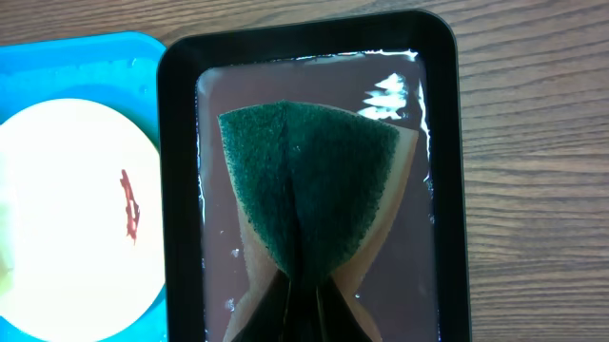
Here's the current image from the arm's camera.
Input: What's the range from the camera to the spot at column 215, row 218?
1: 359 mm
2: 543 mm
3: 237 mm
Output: 3
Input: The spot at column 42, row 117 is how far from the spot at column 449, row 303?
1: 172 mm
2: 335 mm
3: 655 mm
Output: 2
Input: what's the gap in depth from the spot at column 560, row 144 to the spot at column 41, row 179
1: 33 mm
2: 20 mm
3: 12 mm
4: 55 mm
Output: 4
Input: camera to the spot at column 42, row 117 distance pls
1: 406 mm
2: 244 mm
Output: 2
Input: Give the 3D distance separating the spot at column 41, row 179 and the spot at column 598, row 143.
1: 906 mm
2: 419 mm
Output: 2
